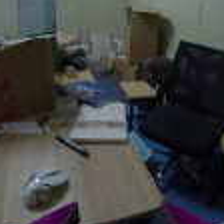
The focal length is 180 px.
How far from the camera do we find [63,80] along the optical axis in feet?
3.480

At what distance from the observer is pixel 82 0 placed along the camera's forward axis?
3200mm

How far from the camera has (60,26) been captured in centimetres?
338.4

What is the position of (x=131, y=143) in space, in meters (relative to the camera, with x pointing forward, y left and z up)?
(0.529, -0.058, -0.094)

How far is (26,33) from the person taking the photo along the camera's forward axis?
3262 mm

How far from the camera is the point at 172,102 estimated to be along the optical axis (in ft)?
4.609

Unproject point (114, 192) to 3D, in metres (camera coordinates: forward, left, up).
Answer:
(0.370, -0.006, -0.184)

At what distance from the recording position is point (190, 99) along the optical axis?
1.312m

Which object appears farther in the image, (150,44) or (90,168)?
(150,44)

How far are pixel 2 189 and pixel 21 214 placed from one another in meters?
0.108

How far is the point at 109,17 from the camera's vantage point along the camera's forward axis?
3.483m

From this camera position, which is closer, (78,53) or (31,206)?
(31,206)

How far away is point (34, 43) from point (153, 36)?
72.44 inches

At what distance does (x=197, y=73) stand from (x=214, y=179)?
0.841 metres

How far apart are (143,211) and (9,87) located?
643mm

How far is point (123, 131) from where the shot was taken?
55.7cm

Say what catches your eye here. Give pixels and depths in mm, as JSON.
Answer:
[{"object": "black office chair", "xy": [189, 109], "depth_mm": 1322}, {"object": "brown board", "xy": [9, 82], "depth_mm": 604}, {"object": "light wooden desk", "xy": [102, 185], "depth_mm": 390}, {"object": "grey mouse", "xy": [44, 187], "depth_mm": 349}]

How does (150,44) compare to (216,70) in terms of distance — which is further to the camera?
(150,44)
